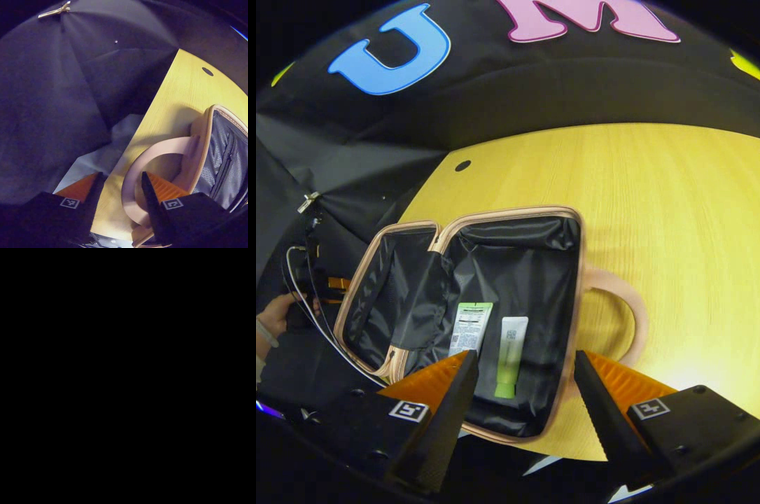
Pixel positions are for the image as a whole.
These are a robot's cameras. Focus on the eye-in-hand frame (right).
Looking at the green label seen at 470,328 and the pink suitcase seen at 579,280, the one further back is the green label.
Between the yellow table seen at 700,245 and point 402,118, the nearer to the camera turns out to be the yellow table seen at 700,245.
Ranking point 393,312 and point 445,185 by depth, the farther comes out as point 445,185.
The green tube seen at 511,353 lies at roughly 248 mm from the camera.
